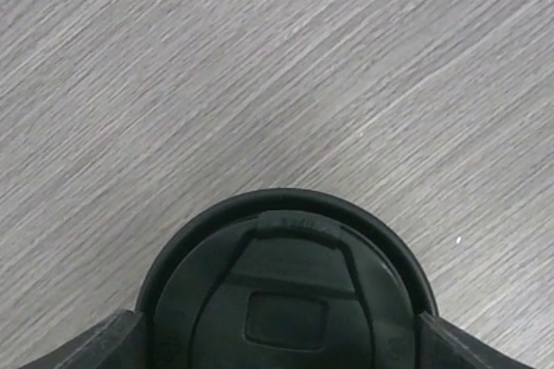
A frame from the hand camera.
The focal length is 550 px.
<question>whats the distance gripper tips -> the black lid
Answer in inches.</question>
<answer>~0.3 inches</answer>
